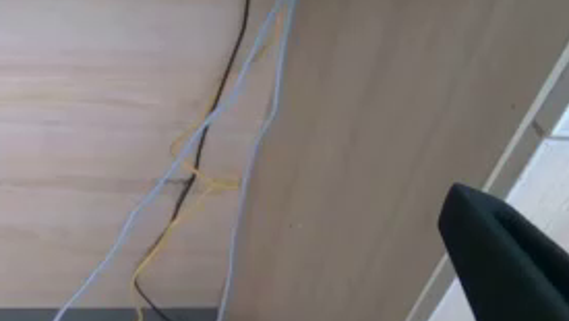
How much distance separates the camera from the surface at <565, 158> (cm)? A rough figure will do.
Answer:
44
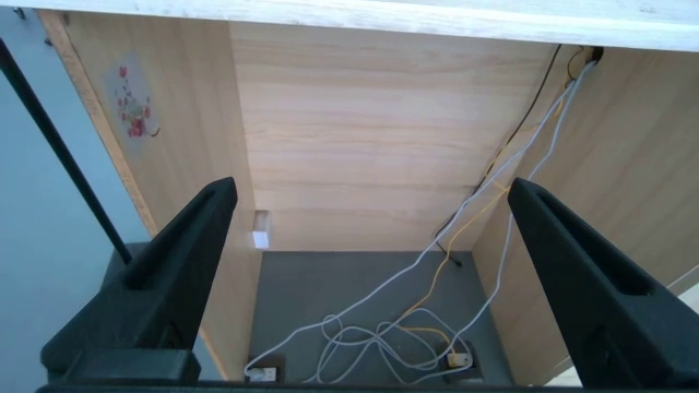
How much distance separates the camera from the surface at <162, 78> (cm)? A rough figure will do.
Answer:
39
